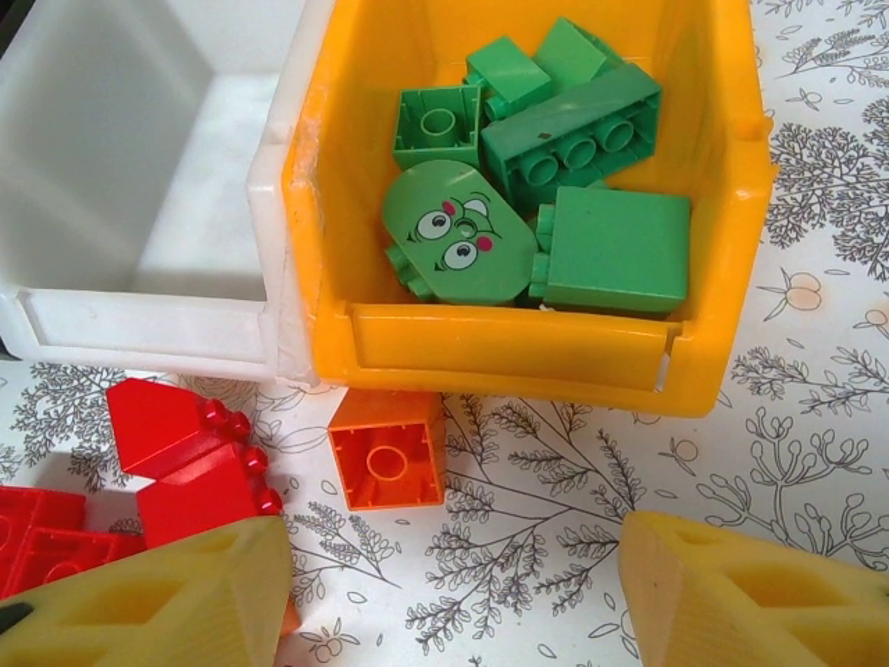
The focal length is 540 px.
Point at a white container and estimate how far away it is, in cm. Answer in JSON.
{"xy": [140, 104], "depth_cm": 23.2}
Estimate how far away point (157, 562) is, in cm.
7.4
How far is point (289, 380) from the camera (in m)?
0.174
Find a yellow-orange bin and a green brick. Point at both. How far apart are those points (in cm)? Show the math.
Yellow-orange bin: at (378, 339), depth ≈ 16.2 cm
Green brick: at (613, 253), depth ≈ 15.3 cm
Offset across the image ≈ 7.2 cm
Depth offset = 16.2 - 15.3 = 0.9 cm
Distance = sqrt(offset across the image^2 + depth offset^2) = sqrt(7.2^2 + 0.9^2) = 7.3 cm
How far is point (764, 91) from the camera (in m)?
0.226
